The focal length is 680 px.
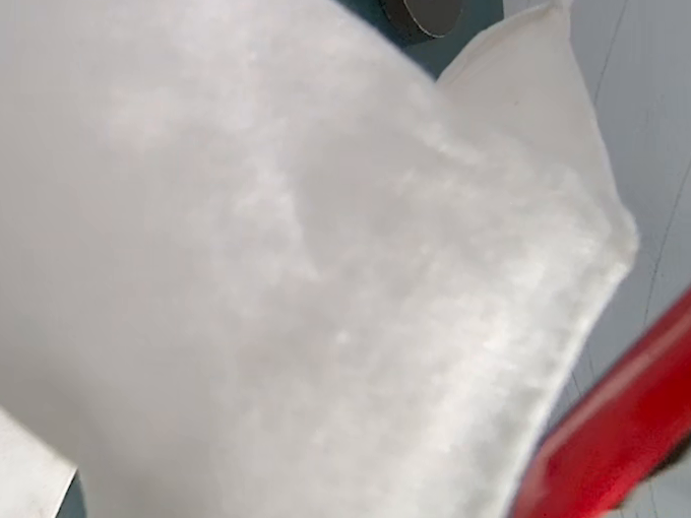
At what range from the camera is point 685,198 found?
2.359 ft

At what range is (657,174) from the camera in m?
0.73

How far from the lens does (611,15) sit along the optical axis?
0.74 m

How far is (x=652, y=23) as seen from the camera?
725 millimetres

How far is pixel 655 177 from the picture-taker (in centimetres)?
72.9
